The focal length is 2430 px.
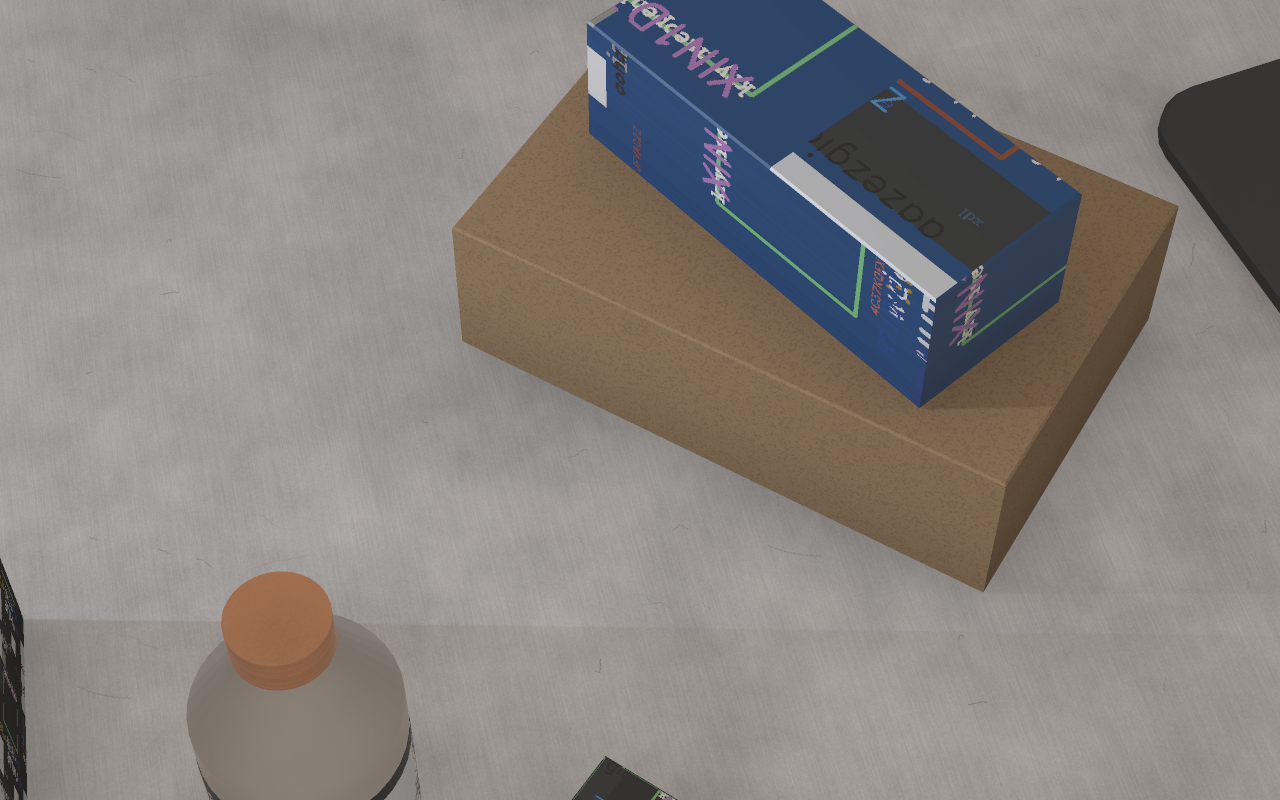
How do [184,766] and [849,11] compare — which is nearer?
[184,766]

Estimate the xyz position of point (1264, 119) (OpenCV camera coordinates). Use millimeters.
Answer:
(247, -111, 961)

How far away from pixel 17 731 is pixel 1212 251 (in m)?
0.476

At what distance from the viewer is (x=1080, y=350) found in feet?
2.693

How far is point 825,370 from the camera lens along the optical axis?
0.816 metres

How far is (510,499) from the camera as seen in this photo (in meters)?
0.864

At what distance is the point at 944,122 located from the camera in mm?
806

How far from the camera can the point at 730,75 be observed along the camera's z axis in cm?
81.9

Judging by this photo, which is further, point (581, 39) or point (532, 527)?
point (581, 39)

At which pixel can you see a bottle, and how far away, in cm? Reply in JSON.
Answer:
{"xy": [299, 702], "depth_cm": 66.3}

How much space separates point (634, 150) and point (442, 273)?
107mm

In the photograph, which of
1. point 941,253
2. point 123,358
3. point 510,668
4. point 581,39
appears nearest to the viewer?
point 941,253

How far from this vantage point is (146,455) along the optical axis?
87.5 cm

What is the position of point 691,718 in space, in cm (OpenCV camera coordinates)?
(1.7, 10.6, 81.1)

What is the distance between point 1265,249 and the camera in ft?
3.021

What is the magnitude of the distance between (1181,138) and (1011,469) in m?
0.226

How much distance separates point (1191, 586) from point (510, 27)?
0.367 metres

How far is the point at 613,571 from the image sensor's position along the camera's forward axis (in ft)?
2.774
